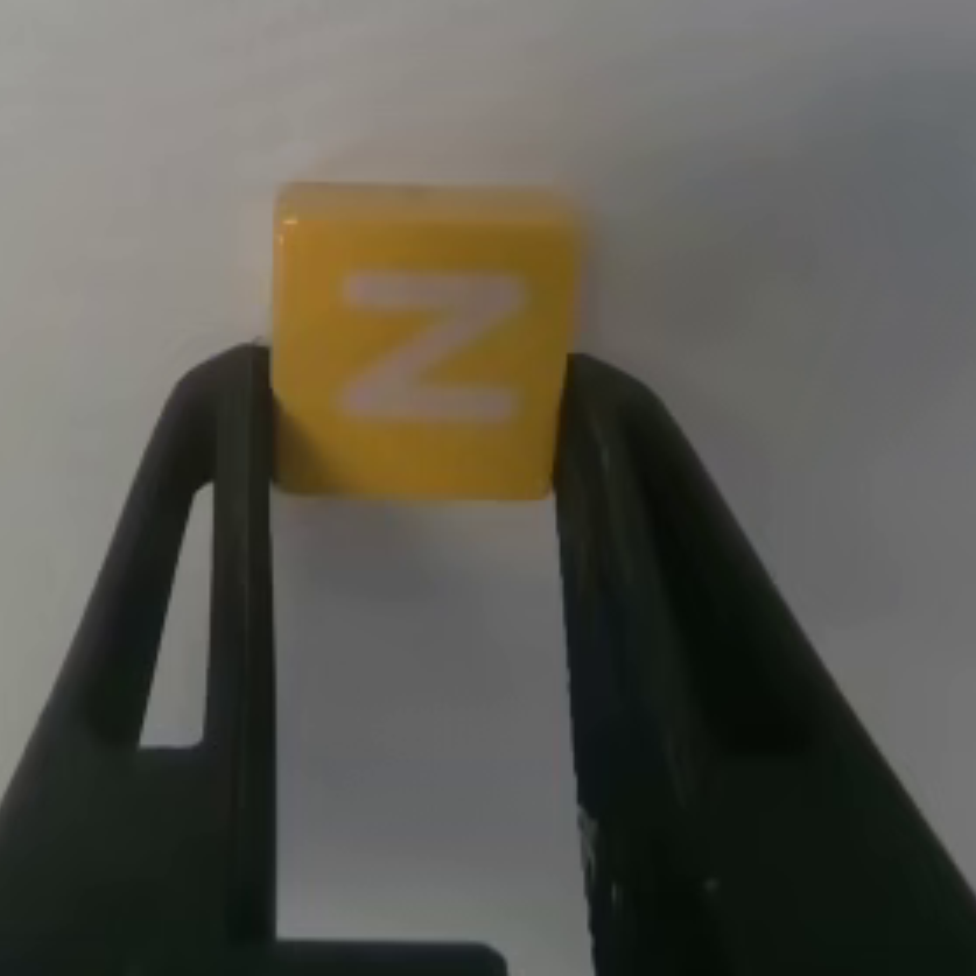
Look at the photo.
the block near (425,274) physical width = 3 cm.
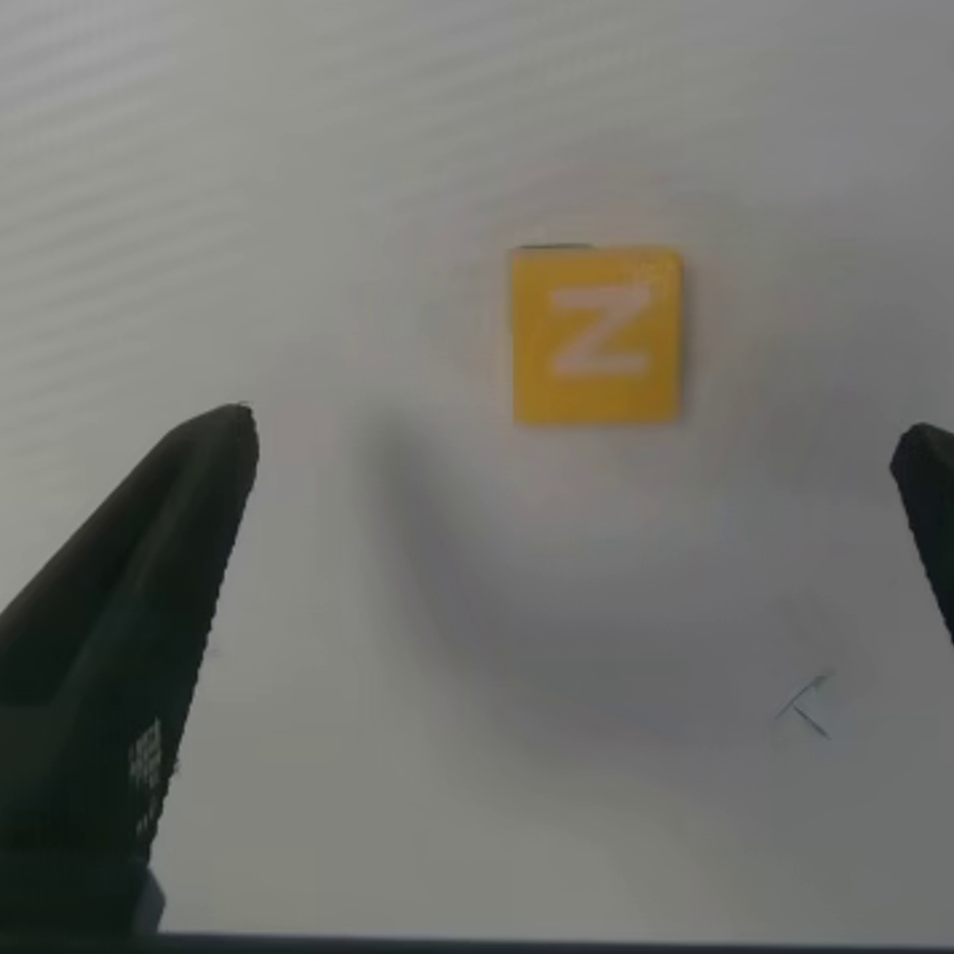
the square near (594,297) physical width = 3 cm.
